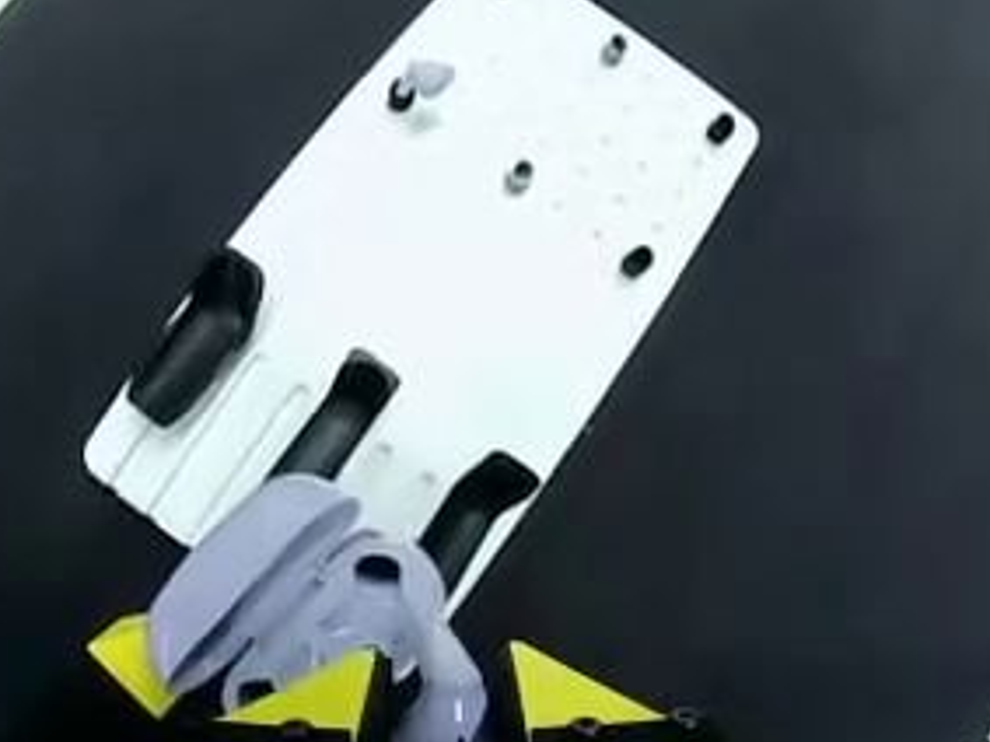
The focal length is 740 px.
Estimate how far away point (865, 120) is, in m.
0.336
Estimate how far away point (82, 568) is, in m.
0.270
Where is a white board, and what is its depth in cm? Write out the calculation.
Pixel: (397, 239)
Edges: (274, 186), (587, 421)
Size in pixels = √((587 - 274)² + (421 - 186)²) = 391 px
Physical size ≈ 15.9 cm
Distance = focal length · physical size / size in pixels = 740 · 15.9 / 391 = 30.1 cm
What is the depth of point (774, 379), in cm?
31.4
